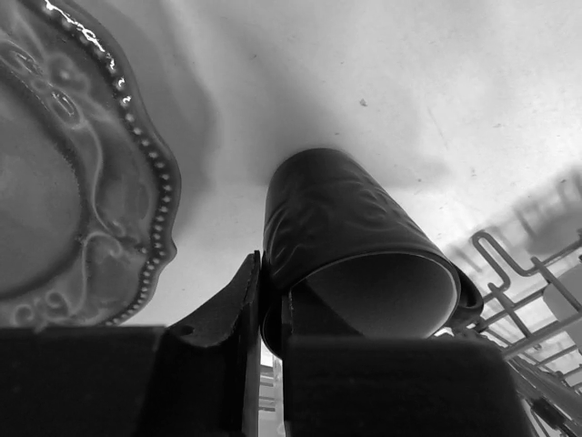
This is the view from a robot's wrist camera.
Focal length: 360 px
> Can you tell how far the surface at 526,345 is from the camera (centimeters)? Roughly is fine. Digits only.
19
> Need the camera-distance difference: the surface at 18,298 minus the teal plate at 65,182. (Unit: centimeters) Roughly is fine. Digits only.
3
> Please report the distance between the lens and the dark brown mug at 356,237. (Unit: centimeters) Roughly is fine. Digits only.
11
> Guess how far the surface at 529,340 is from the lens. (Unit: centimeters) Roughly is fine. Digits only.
19
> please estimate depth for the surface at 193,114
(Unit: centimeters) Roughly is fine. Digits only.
15
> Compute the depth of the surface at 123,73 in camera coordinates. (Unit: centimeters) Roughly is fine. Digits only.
10
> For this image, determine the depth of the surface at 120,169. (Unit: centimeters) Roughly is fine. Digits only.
12
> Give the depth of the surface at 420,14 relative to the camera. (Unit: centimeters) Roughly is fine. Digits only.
14
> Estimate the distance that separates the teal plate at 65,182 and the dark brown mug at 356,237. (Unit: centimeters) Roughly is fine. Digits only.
11
